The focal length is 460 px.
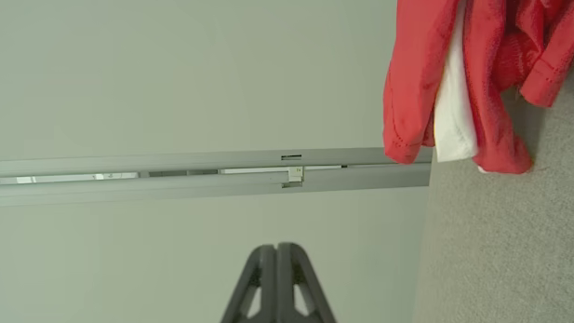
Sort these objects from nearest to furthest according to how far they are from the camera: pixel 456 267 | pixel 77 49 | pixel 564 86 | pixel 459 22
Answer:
pixel 564 86 < pixel 459 22 < pixel 456 267 < pixel 77 49

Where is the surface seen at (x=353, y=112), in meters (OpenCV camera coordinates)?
(0.106, -0.076, 0.747)

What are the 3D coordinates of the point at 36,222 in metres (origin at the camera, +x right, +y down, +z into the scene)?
(-0.427, 0.102, 0.761)

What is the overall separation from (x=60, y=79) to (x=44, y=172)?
0.514 ft

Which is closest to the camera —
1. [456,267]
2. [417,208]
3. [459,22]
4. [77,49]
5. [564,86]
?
[564,86]

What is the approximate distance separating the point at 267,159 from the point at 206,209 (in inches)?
5.24

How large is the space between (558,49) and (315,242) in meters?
0.622

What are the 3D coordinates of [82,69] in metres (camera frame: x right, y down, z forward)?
(-0.309, -0.140, 0.705)

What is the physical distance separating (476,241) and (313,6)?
0.510 m

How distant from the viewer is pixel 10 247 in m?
0.772

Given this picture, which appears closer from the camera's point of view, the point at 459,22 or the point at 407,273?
the point at 459,22

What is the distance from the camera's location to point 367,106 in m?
0.746

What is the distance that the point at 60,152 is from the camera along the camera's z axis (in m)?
0.735

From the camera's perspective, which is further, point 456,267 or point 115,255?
point 115,255

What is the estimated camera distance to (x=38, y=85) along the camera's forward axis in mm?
707

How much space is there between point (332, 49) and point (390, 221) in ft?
0.976

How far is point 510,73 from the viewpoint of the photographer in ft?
0.722

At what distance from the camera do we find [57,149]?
28.90 inches

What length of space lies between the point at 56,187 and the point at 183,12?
1.151ft

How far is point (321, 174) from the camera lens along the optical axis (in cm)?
76.3

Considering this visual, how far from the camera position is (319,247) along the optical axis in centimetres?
79.4

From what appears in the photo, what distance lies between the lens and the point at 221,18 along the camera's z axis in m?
0.697
